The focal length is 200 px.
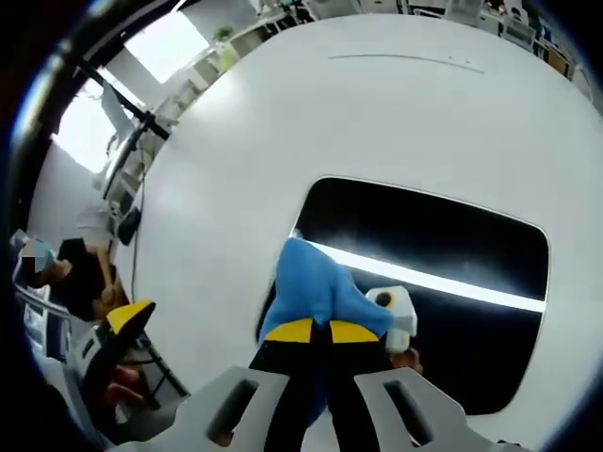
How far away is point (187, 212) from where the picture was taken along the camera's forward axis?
0.241 metres

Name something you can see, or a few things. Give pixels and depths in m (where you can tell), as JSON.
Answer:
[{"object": "mirror", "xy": [443, 254]}, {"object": "blue cloth", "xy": [317, 294], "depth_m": 0.114}]

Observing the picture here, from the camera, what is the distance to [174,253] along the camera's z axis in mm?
224

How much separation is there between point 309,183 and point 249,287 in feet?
0.364

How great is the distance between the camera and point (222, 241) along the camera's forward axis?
19.7 centimetres

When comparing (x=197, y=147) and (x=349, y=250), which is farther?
(x=197, y=147)

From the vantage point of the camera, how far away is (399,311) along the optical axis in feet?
0.366

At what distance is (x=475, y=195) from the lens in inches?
4.87

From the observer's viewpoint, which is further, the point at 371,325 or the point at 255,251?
the point at 255,251

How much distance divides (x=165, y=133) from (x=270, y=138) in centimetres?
74.1

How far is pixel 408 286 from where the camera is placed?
120 millimetres

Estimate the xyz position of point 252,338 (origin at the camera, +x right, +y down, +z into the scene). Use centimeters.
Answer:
(-5.3, 9.4, 14.9)

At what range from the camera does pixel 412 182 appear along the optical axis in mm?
148

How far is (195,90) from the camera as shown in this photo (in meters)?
3.016

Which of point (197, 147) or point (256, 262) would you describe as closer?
point (256, 262)

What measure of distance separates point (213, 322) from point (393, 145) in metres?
0.249

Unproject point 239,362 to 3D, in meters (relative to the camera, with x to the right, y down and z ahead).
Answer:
(-0.067, 0.121, 0.145)

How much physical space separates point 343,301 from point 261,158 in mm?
185
